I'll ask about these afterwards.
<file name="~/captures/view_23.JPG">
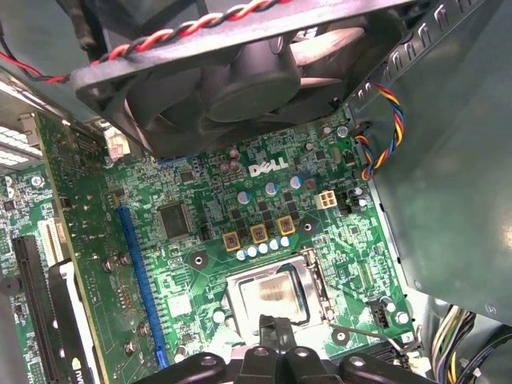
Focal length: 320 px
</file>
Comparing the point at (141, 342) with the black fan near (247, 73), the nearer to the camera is the black fan near (247, 73).
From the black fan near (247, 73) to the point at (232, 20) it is 3.8 centimeters.
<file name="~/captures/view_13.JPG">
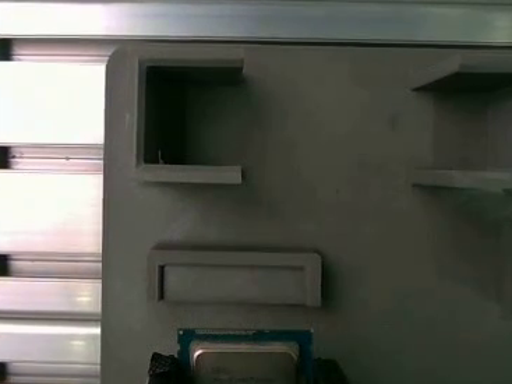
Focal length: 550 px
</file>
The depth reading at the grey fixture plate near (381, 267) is 20.0 centimeters.
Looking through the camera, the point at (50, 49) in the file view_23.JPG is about 9.5 centimeters away.
